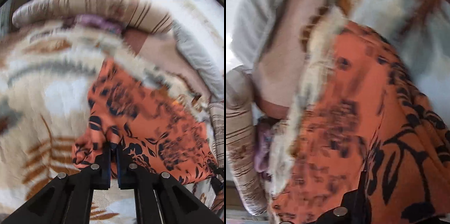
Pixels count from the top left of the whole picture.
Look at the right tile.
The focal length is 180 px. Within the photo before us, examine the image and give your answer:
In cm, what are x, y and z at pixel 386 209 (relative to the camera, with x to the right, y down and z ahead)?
(2.0, 4.3, 7.1)

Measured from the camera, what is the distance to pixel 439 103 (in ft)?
0.397

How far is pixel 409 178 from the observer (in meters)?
0.073

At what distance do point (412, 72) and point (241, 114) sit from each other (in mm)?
518

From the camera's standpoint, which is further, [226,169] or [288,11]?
[226,169]

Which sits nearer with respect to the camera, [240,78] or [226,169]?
[240,78]

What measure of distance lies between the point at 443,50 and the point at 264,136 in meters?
0.657

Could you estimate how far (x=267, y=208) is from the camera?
2.766 ft

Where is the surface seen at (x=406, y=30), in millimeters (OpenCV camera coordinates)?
(67, -87, 167)

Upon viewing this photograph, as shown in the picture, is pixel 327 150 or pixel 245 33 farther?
pixel 245 33

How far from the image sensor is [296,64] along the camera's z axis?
51.2 centimetres

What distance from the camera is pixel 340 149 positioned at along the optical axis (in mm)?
200

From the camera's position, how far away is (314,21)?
411 mm

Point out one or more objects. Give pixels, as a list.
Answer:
- orange cloth [401, 126]

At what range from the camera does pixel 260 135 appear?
649 mm

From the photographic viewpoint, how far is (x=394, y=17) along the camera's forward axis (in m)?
0.187

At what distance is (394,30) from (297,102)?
1.213ft

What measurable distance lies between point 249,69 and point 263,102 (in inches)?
6.70
